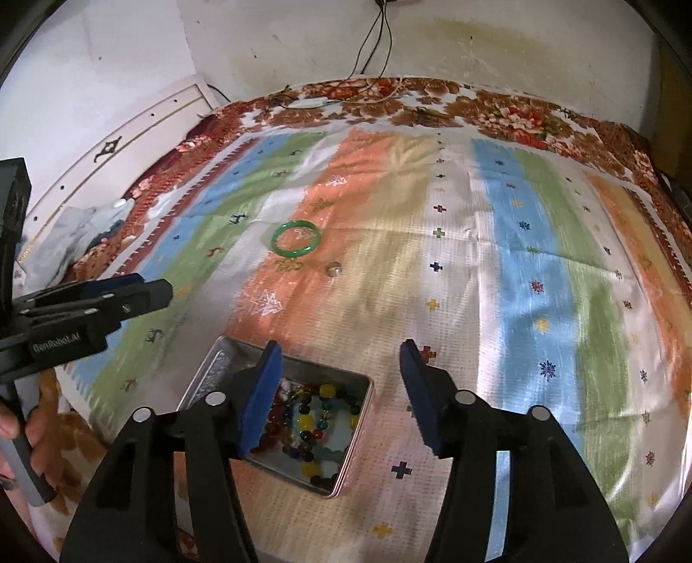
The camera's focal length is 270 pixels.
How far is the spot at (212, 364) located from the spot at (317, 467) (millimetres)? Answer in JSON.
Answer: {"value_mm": 127}
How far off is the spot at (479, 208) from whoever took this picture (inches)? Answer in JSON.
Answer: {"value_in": 14.2}
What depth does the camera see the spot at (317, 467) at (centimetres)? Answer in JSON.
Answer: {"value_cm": 18.5}
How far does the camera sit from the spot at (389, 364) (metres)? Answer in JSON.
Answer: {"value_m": 0.247}
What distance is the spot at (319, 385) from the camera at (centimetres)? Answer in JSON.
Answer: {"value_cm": 21.8}
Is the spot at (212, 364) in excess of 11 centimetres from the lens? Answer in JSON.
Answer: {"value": true}
